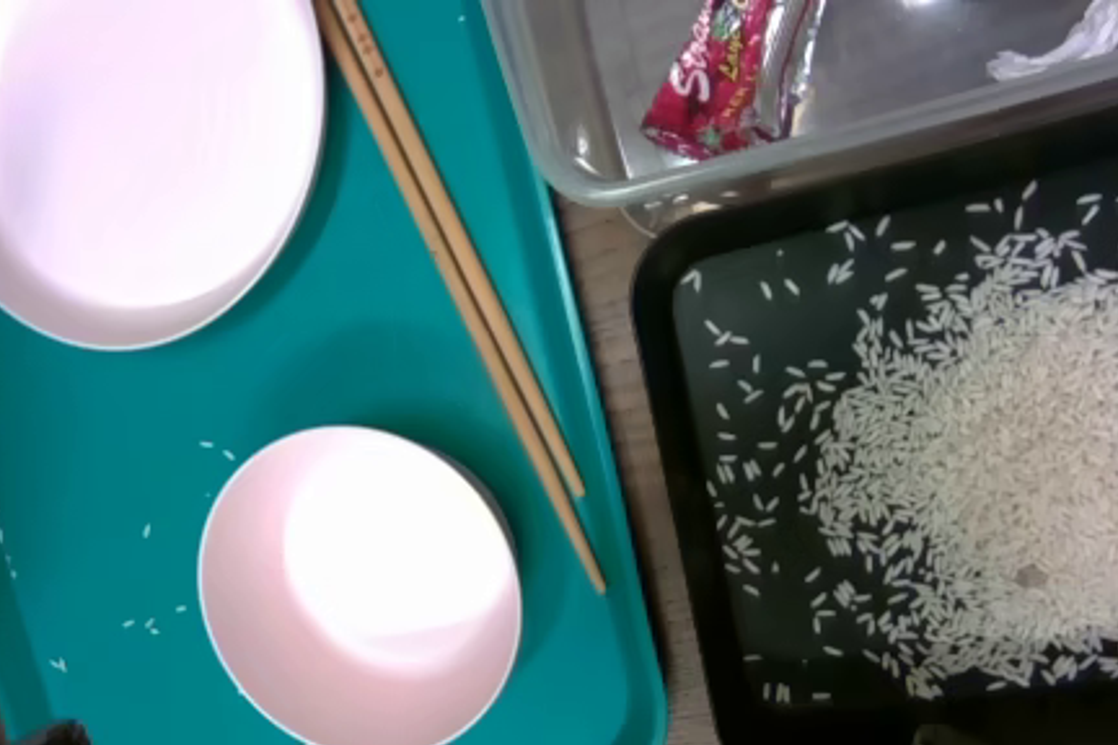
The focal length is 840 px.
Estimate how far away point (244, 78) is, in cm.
31.5
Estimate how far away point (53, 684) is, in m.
0.389
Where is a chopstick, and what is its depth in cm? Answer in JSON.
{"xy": [482, 334], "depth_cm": 30.6}
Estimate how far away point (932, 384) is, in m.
0.269
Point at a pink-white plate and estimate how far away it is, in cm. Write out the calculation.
Position in the image: (355, 557)
Edges: (200, 593), (518, 593)
Apparent size = 518 - 200 = 318 px
True size ≈ 12.5 cm
Distance from the camera = focal length · true size / apparent size = 840 · 12.5 / 318 = 33.0 cm
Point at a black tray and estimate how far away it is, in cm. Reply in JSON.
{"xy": [1108, 725], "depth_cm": 26.9}
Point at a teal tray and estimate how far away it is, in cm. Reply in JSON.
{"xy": [63, 430], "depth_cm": 36.5}
